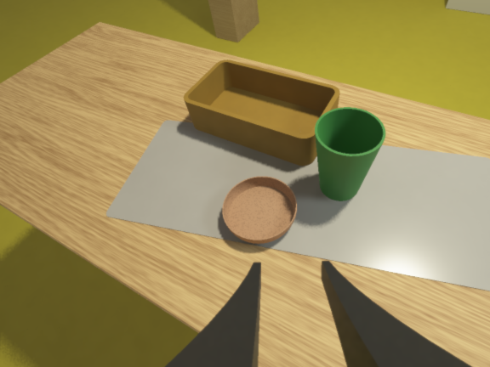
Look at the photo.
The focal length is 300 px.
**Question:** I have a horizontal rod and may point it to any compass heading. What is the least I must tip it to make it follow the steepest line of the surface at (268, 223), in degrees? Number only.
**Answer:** 0

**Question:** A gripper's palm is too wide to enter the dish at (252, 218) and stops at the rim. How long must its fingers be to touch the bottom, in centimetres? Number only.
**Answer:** 2

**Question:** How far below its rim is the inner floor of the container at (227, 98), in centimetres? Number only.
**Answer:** 5

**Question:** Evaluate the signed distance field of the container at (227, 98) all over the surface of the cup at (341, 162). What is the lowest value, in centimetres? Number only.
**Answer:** 2

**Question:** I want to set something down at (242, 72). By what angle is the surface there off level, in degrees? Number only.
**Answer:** 90

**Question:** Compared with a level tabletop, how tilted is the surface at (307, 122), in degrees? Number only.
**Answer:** 0

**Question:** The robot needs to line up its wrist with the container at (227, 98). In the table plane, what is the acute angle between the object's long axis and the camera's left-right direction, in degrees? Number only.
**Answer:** 31

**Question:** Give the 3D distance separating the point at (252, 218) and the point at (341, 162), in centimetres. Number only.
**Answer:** 15

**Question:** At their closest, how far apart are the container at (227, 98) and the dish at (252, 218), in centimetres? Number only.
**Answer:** 5

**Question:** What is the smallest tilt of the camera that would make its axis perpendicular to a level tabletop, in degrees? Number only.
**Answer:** 37

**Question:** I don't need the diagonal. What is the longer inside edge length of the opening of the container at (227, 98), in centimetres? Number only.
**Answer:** 22

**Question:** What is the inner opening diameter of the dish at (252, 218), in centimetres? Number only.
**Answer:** 10

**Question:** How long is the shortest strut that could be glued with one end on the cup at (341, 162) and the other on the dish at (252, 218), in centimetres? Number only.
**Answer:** 4

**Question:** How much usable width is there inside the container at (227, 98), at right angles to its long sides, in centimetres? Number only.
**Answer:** 12

